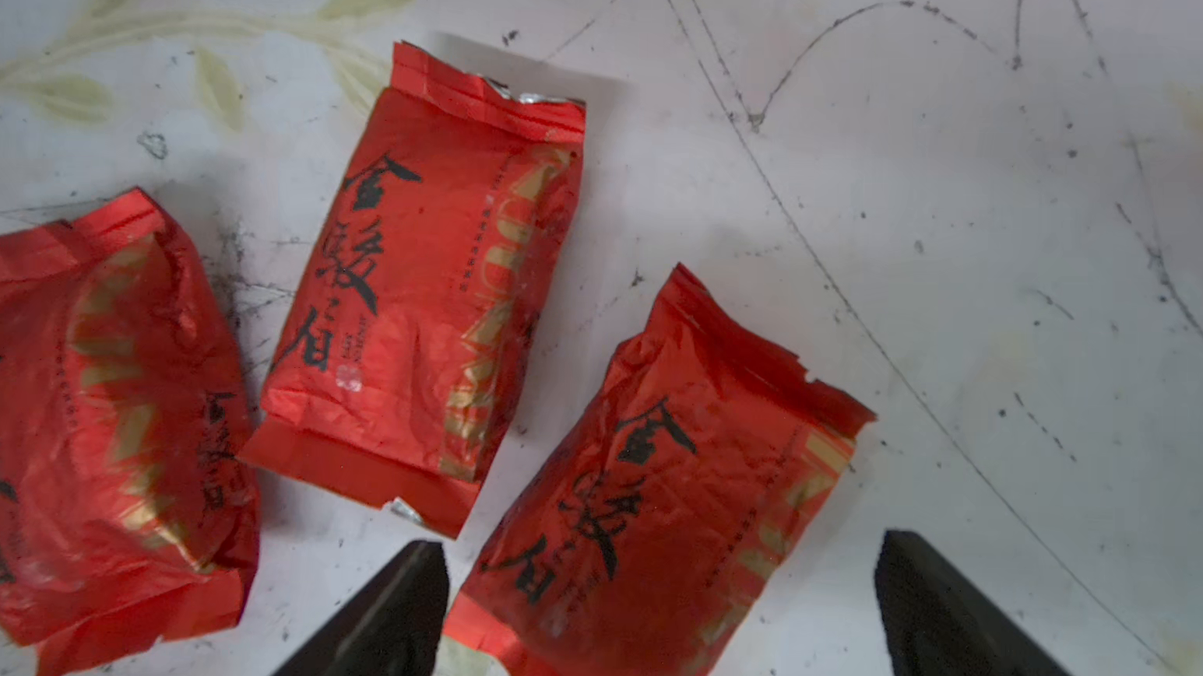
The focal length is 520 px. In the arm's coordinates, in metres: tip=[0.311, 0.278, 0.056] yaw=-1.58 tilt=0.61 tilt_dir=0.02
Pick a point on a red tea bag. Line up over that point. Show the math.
Red tea bag: pixel (635, 550)
Spot straight below the gripper: (661, 540)
Gap right in the image ≈ -0.006 m
Gap up in the image ≈ -0.002 m
Image right, in the arm's axes = (cos(yaw), sin(yaw)) = (cos(-1.58), sin(-1.58)) = (-0.009, -1.000)
Image up, in the arm's axes = (-sin(yaw), cos(yaw)) = (1.000, -0.009)
Move = gap right * image right + gap up * image up = -0.006 * (-0.009, -1.000) + (-0.002) * (1.000, -0.009) = (-0.002, 0.006) m
Target = tip + move = (0.311, 0.278) + (-0.002, 0.006) = (0.309, 0.284) m
Distance to move = sqrt((-0.002)^2 + 0.006^2) = 0.006 m
Lined up before moving (within 0.02 m)? 0.006 < 0.02, so yes
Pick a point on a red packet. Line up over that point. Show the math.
Red packet: pixel (402, 352)
Spot straight below the gripper: (661, 540)
Gap right in the image ≈ -0.056 m
Gap up in the image ≈ 0.034 m
Image right, in the arm's axes = (cos(yaw), sin(yaw)) = (cos(-1.58), sin(-1.58)) = (-0.009, -1.000)
Image up, in the arm's axes = (-sin(yaw), cos(yaw)) = (1.000, -0.009)
Move = gap right * image right + gap up * image up = -0.056 * (-0.009, -1.000) + 0.034 * (1.000, -0.009) = (0.035, 0.056) m
Target = tip + move = (0.311, 0.278) + (0.035, 0.056) = (0.346, 0.334) m
Distance to move = sqrt(0.035^2 + 0.056^2) = 0.066 m
Lined up before moving (within 0.02 m)? 0.066 >= 0.02, so no
